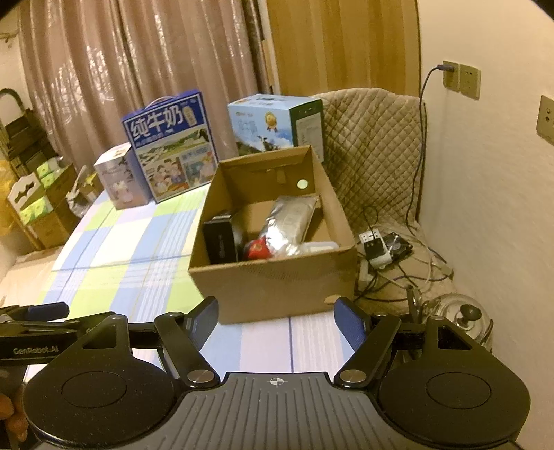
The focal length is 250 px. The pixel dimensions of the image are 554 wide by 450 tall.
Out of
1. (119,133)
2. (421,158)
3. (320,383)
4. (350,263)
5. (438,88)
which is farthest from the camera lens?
(119,133)

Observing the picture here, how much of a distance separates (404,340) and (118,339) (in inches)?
3.85

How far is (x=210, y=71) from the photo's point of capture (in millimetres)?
1331

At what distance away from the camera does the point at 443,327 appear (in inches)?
2.89

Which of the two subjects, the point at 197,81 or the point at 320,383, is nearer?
the point at 320,383

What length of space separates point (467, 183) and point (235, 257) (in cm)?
70.5

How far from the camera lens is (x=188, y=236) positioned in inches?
23.43

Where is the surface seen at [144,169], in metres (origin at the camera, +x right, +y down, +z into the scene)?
(-0.378, -0.200, 0.655)

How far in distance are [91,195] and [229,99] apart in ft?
3.32

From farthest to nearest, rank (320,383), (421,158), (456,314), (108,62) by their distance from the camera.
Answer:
(108,62), (421,158), (456,314), (320,383)

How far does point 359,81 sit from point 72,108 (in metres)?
1.94

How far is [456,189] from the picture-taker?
0.68m

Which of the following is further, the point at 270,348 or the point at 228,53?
the point at 228,53

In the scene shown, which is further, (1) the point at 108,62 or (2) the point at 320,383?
(1) the point at 108,62

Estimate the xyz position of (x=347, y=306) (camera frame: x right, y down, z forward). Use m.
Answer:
(0.032, 0.030, 0.112)

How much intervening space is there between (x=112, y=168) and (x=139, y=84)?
1.09 metres

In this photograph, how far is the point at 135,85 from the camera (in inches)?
50.54

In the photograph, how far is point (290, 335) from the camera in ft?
1.21

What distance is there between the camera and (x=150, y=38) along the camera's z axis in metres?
1.13

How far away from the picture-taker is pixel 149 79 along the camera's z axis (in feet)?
4.26

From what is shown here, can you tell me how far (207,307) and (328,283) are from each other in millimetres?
247

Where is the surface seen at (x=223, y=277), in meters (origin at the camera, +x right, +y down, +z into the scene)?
(-0.067, 0.047, 0.323)

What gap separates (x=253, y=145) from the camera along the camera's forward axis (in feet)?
2.47
